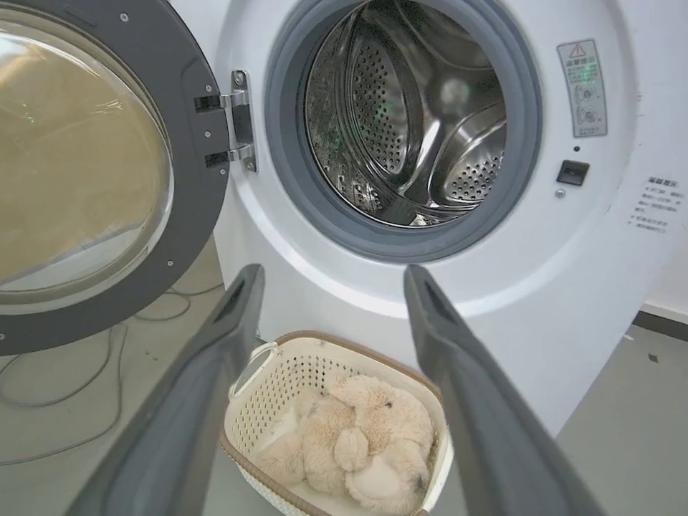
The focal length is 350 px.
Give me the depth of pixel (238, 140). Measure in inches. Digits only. 20
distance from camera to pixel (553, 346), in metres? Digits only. 0.42
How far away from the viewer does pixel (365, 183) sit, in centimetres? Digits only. 82
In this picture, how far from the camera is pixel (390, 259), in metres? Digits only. 0.49
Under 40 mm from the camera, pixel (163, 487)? No.
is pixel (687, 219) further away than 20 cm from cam Yes.
